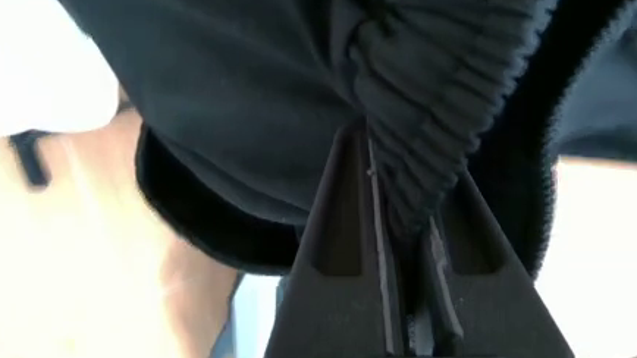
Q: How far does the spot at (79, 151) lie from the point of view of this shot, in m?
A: I'd estimate 1.21 m.
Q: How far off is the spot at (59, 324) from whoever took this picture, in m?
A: 1.22 m from the camera.
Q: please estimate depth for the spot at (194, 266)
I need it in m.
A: That's 1.24 m.
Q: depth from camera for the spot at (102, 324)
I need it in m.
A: Close to 1.23 m.
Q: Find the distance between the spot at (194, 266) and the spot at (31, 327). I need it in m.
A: About 0.40 m.
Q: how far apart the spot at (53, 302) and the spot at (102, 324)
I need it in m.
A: ~0.13 m
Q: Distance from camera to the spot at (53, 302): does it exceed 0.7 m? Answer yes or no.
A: yes
